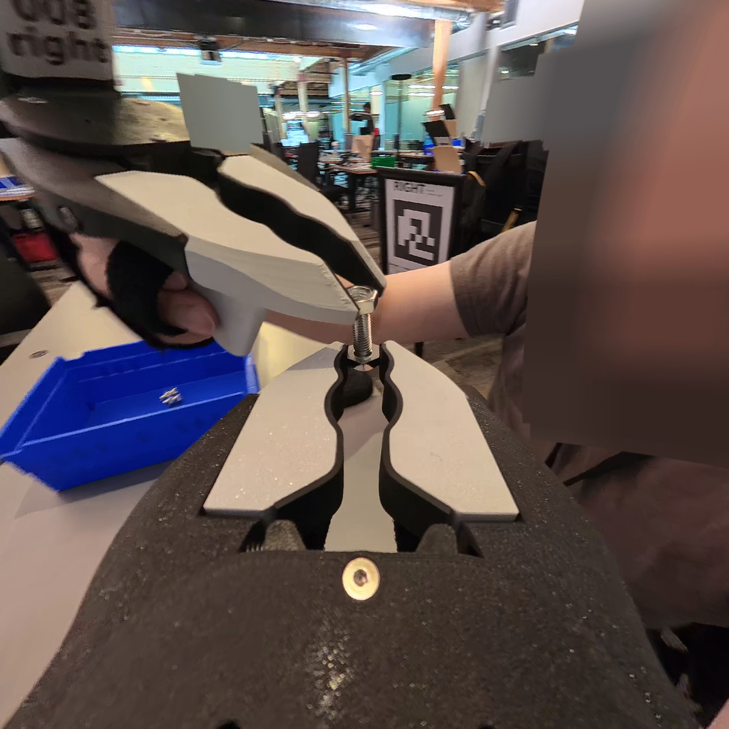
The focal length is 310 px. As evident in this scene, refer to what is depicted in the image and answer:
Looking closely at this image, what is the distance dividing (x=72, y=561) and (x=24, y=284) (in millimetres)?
1449

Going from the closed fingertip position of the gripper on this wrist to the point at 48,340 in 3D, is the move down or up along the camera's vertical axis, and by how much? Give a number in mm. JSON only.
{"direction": "up", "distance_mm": 54}

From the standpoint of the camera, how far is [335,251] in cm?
12.1

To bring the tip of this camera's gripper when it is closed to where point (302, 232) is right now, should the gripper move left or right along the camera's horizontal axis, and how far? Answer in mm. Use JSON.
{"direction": "left", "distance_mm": 25}

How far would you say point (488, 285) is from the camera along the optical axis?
1.193ft

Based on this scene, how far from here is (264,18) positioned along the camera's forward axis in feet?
14.02

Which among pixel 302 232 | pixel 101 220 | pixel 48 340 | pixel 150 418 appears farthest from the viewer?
pixel 48 340

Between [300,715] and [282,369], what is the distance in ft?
2.03

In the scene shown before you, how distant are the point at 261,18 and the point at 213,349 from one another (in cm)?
616.2

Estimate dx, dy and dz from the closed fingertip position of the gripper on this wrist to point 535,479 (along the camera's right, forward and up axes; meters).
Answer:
(0.040, -0.074, -0.035)

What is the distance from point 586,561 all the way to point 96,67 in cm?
23.1

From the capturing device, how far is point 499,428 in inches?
3.34

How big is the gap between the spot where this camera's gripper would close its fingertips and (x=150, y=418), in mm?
374

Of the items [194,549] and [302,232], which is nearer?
[194,549]

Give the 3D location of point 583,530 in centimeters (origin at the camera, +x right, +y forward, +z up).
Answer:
(4.4, 6.1, -3.3)

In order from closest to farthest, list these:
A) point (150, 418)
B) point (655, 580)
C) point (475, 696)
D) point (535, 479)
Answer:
point (475, 696)
point (535, 479)
point (655, 580)
point (150, 418)

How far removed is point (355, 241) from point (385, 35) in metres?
7.09

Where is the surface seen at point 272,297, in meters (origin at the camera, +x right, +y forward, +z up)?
(-0.030, 0.100, 0.022)

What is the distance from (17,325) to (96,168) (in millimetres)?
1569

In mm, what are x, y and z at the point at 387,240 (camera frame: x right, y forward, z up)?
(67, 875, 354)

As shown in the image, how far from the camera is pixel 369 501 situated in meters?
0.40

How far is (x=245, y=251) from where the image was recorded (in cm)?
9.4

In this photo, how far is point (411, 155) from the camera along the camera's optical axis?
4.39m

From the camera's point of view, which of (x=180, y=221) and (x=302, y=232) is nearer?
(x=180, y=221)

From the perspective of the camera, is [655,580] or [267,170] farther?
[655,580]

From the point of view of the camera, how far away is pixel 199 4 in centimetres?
398.4

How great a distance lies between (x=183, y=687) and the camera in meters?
0.04
